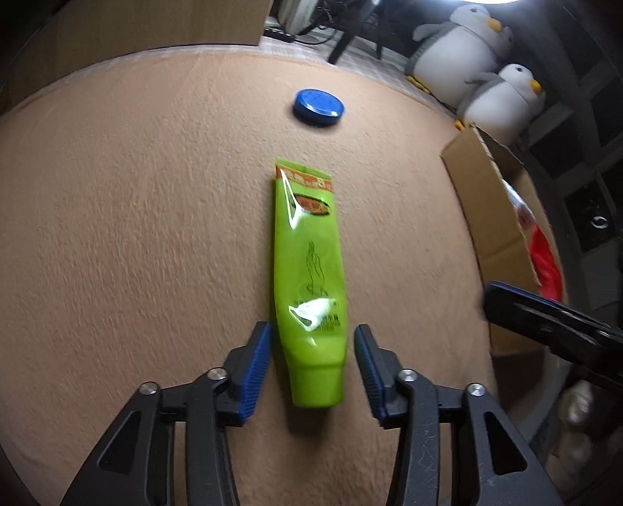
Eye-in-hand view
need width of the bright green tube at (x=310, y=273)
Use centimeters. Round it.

4 cm.

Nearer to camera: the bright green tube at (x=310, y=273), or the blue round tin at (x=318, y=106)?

The bright green tube.

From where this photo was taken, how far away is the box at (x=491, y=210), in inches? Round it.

7 in.

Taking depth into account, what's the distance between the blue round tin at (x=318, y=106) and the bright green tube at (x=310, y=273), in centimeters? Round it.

16 cm.

